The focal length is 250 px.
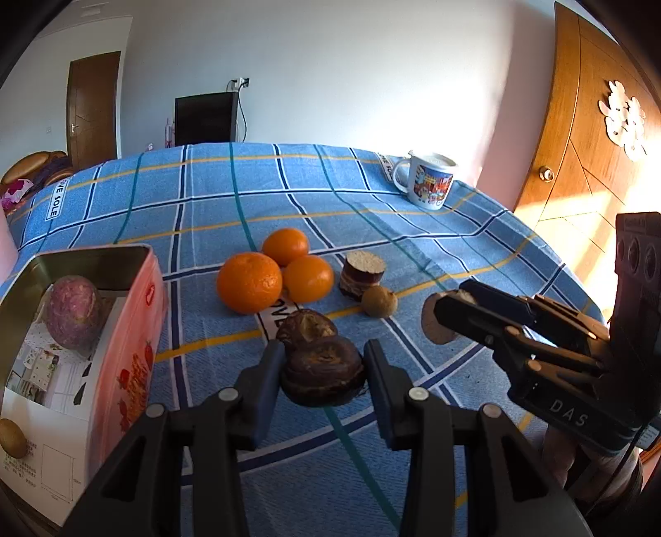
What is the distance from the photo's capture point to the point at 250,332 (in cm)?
16.1

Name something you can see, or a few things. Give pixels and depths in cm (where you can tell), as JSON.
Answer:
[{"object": "small tan fruit", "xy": [11, 438]}, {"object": "purple fruit", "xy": [72, 312]}, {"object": "open pink tin", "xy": [136, 343], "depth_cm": 10.7}, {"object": "printed mug", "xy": [430, 184], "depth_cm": 39.5}, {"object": "dark brown wrinkled fruit", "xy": [322, 374], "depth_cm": 9.9}]

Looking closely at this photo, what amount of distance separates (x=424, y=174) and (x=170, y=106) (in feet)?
8.454

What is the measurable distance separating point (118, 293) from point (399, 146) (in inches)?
47.82

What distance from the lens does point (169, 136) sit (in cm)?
167.3

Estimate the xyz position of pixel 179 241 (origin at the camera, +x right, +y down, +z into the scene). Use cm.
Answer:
(-14.7, -4.3, 22.7)

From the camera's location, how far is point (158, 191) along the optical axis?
0.924 feet

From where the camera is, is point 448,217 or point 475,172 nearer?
point 448,217

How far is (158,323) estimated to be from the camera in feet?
0.465

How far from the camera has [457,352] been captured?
6.80 inches

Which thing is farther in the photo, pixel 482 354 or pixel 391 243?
pixel 391 243

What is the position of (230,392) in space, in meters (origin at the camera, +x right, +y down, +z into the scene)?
(-0.031, 0.037, 0.076)

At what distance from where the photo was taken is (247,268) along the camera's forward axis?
0.530ft

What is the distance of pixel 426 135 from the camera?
3.063 feet

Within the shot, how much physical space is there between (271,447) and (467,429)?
9.2 cm

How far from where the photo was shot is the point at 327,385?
97 mm

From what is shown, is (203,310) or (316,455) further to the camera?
(203,310)

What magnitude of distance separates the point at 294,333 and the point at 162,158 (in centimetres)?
35.7
